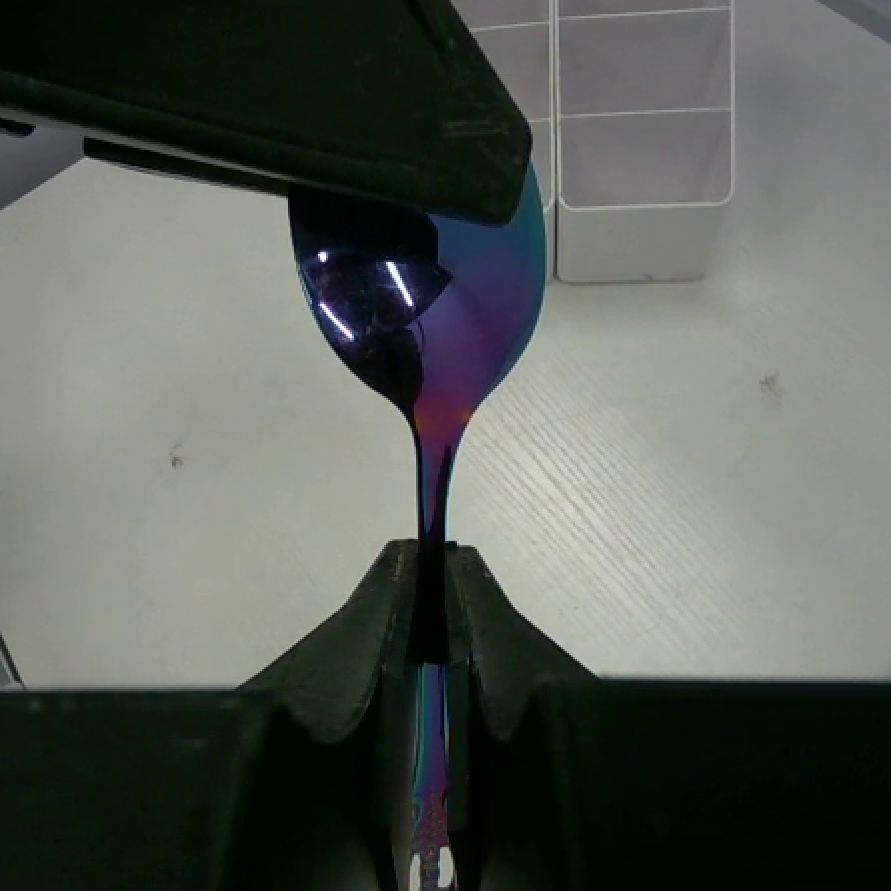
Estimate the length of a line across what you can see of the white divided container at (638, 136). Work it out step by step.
Real size ≈ 9.4 cm
Edge pixels: (557, 129), (731, 126)
Apparent size = √((731 − 557)² + (129 − 126)²) = 174 px
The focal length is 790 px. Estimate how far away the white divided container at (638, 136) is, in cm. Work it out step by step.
Depth = focal length × real size / apparent size = 790 × 9.4 / 174 = 42.7 cm
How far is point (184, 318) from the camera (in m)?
0.53
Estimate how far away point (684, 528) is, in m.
0.42
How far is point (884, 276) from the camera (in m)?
0.46
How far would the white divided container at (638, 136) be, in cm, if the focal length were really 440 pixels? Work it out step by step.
Depth = focal length × real size / apparent size = 440 × 9.4 / 174 = 23.8 cm
